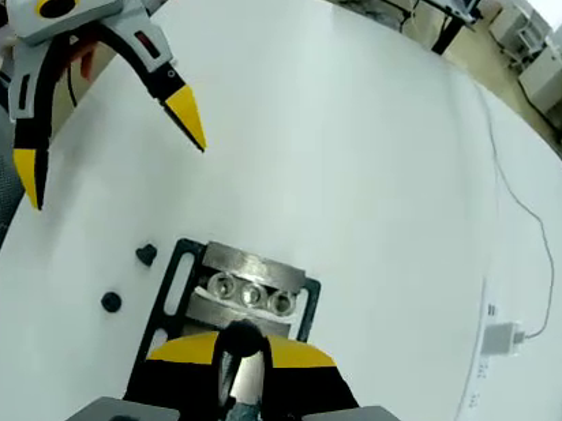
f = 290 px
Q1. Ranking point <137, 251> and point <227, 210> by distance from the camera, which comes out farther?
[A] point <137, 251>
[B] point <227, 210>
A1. B

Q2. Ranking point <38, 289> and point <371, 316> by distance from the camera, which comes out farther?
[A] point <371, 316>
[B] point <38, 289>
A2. A

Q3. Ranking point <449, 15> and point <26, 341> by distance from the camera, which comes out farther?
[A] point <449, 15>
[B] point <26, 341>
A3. A

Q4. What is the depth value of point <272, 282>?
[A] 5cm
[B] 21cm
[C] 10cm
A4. B

